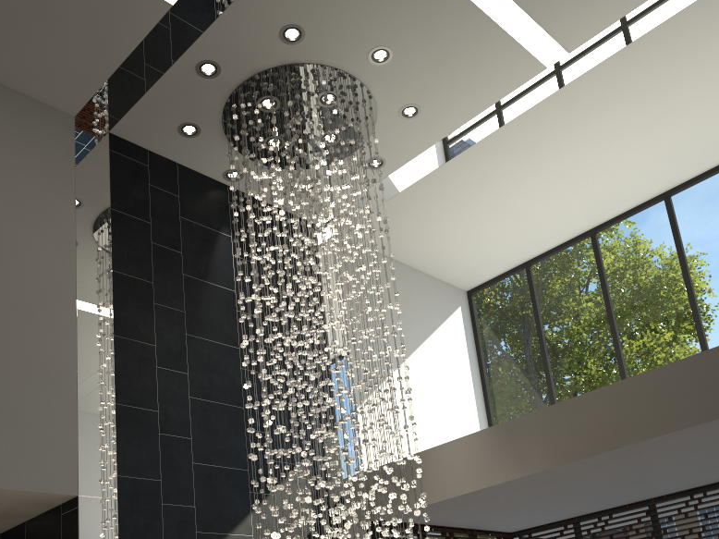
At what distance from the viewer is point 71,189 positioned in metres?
6.50

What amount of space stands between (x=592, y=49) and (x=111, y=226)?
13.4ft

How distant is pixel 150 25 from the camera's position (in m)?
6.16

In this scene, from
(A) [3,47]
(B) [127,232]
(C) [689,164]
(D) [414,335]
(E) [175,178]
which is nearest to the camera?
(A) [3,47]

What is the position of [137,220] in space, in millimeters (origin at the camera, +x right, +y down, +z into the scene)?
(-1834, -384, 6846)

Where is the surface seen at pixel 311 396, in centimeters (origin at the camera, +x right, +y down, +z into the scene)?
(-35, 92, 586)

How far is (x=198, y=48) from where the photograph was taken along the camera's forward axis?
639 cm

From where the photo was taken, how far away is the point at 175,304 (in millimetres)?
6736

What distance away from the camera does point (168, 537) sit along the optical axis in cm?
568

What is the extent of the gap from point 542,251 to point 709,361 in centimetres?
419

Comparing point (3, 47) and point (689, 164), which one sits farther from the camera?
point (689, 164)

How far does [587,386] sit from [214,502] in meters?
4.52

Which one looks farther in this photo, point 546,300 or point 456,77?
point 546,300

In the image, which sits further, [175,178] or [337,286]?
[175,178]

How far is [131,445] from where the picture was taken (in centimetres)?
582

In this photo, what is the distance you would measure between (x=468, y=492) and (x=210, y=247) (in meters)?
3.14

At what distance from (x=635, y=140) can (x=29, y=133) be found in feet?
17.5

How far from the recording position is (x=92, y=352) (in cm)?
596

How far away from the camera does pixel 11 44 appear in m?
6.17

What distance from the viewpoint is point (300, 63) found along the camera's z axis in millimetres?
6630

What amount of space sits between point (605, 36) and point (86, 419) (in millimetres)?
4926

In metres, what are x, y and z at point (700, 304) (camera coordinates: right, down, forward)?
(3.43, 0.35, 8.13)

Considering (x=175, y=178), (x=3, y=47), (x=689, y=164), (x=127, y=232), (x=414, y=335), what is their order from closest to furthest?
(x=3, y=47) < (x=127, y=232) < (x=175, y=178) < (x=689, y=164) < (x=414, y=335)
